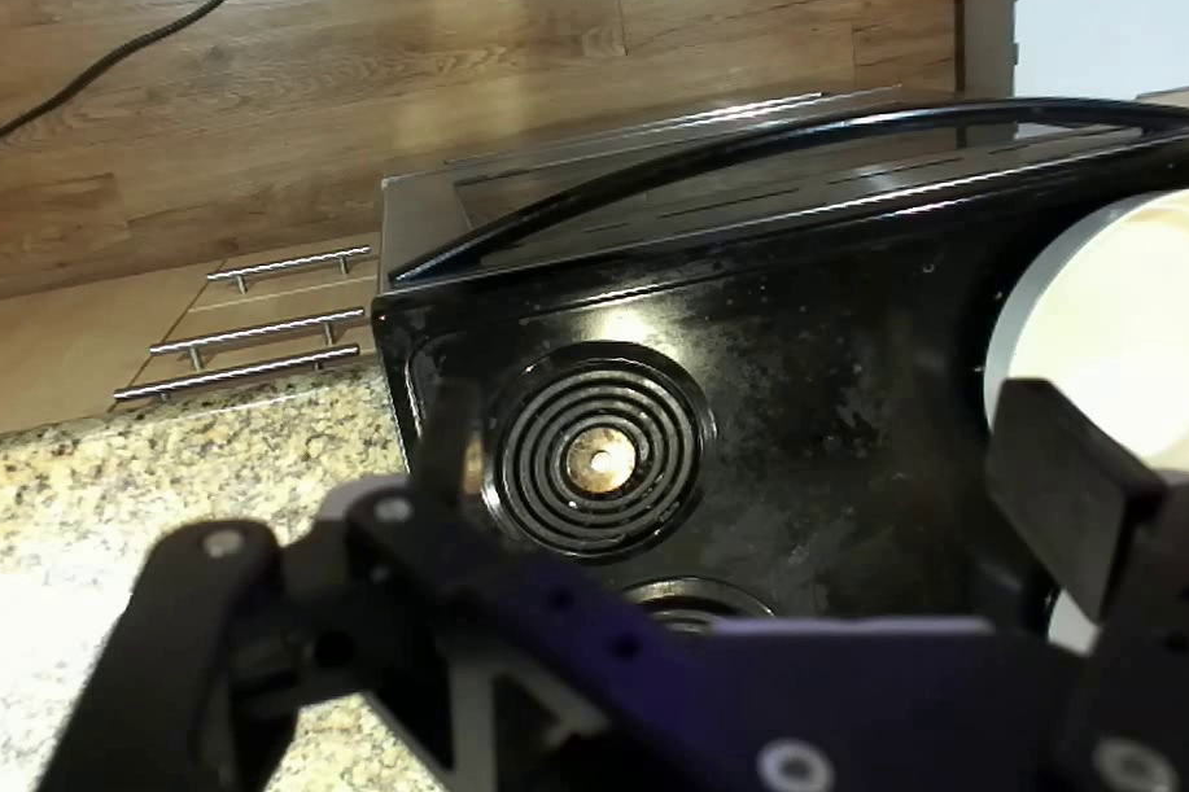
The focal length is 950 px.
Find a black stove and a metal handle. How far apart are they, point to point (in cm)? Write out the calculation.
Black stove: at (712, 329), depth: about 72.3 cm
Metal handle: at (315, 359), depth: about 75.8 cm
Difference across the image: about 31.2 cm
Depth difference = 75.8 - 72.3 = 3.5 cm
Total distance = sqrt(difference across the image^2 + depth difference^2) = sqrt(31.2^2 + 3.5^2) = 31.4 cm
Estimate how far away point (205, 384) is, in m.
0.751
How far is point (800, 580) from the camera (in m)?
0.802
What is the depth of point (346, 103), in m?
1.455
